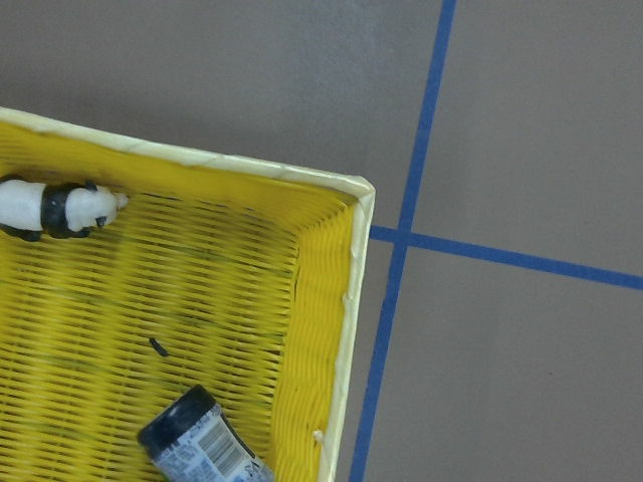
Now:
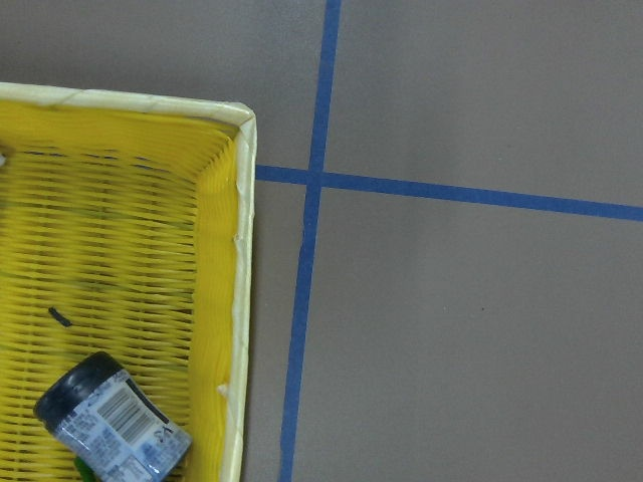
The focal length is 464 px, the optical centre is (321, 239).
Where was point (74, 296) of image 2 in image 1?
[173, 329]
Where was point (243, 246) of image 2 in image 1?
[352, 305]
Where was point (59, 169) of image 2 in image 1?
[173, 210]
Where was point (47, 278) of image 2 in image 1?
[151, 310]
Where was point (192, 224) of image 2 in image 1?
[290, 272]
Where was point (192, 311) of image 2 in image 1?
[281, 353]
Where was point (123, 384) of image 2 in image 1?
[218, 418]
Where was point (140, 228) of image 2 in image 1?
[240, 271]
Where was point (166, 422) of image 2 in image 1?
[253, 457]
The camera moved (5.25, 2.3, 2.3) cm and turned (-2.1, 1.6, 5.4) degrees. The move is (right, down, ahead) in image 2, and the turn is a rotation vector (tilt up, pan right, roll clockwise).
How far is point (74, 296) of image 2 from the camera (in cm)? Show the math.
In image 1: (173, 329)
Lens distortion: small
Corrected for the turn = (173, 329) rotated by (2.1, -1.6, -5.4) degrees = (168, 326)
Parallax in x = 168 - 74 = 94 px
Pixels from centre = 168 - 321 = -153 px
Depth = (focal length * move right - pixels from centre * move ahead) / parallax = (464 * 5.25 - (-153) * 2.3) / 94 = (2436 - (-351.9)) / 94 = 2787.9 / 94 = 29.7 cm
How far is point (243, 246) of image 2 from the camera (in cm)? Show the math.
In image 1: (352, 305)
Lens distortion: small
Corrected for the turn = (352, 305) rotated by (2.1, -1.6, -5.4) degrees = (344, 285)
Parallax in x = 344 - 243 = 101 px
Pixels from centre = 344 - 321 = 23 px
Depth = (focal length * move right - pixels from centre * move ahead) / parallax = (464 * 5.25 - 23 * 2.3) / 101 = (2436 - 52.9) / 101 = 2383.1 / 101 = 23.6 cm
